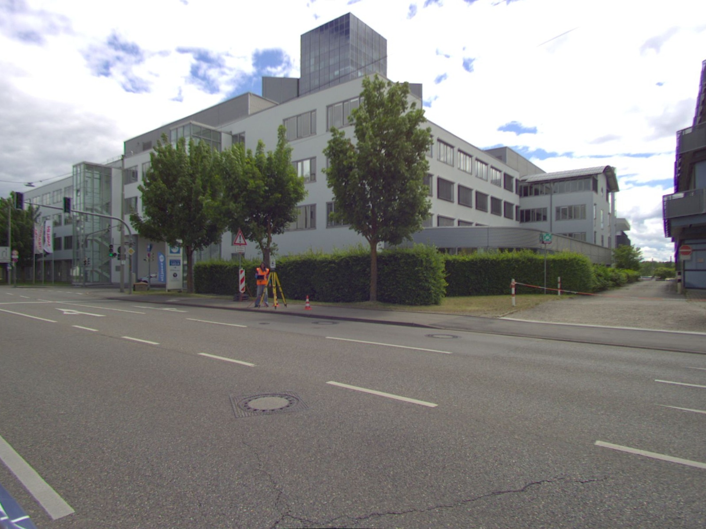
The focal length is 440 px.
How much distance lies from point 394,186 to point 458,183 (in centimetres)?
3288

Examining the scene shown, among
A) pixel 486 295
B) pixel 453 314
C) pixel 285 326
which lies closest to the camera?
pixel 285 326

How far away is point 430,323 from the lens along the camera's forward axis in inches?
497

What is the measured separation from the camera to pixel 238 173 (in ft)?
69.7

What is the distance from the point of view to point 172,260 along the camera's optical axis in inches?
1281

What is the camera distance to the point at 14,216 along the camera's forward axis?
5718 cm

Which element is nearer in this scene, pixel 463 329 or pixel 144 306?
pixel 463 329

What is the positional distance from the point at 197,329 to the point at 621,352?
9264 mm

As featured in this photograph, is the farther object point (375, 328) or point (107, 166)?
point (107, 166)

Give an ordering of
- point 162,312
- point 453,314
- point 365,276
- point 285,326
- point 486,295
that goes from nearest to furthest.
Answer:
1. point 285,326
2. point 453,314
3. point 162,312
4. point 365,276
5. point 486,295

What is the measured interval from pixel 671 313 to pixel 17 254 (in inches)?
2425

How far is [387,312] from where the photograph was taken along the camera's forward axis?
50.1 ft

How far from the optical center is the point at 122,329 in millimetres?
10608

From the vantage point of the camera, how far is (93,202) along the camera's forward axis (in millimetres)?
51649

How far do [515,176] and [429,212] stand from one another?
162ft

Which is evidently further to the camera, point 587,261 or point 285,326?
point 587,261

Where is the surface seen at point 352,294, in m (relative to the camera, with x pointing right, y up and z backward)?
(-0.01, -1.30, -19.48)

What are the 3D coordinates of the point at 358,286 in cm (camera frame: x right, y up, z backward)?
(21, -95, -1924)

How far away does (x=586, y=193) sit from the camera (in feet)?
199

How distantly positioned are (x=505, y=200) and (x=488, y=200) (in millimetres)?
5994

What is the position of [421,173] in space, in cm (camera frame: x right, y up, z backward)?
(244, 318, -1585)

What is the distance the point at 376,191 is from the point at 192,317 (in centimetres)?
770

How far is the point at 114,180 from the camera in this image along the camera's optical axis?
53538 millimetres
